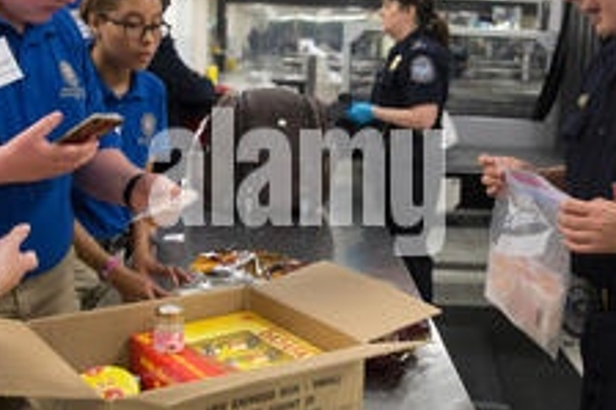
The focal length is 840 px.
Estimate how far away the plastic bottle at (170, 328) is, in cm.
131.7
